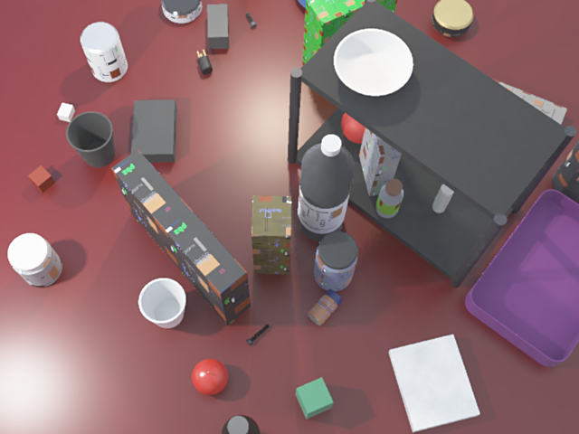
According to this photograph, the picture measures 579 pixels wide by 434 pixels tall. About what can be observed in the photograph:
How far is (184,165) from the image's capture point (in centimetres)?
151.1

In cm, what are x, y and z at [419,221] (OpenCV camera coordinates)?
(24.8, 1.0, 145.6)

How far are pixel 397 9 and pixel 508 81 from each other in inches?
11.41

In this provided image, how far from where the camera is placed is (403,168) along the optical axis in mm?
1500

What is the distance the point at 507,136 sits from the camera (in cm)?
119.7

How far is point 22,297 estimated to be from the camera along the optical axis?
4.592 ft

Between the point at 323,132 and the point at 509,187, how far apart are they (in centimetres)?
47.0

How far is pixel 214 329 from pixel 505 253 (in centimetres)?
56.6

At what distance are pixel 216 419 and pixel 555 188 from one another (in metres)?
0.785

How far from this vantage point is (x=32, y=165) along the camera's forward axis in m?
1.505

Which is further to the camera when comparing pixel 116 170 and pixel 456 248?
pixel 456 248

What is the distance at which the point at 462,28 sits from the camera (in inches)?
63.59

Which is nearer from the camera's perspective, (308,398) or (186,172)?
(308,398)

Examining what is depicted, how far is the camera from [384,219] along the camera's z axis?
145.7cm

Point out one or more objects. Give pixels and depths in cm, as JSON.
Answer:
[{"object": "charger", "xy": [204, 64], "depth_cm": 157.4}, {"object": "block", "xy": [66, 112], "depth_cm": 153.0}]

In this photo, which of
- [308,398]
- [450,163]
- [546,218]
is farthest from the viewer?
[546,218]

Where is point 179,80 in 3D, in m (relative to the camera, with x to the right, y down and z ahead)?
(-0.229, -0.286, 1.588)

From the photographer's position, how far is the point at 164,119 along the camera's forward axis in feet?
4.951
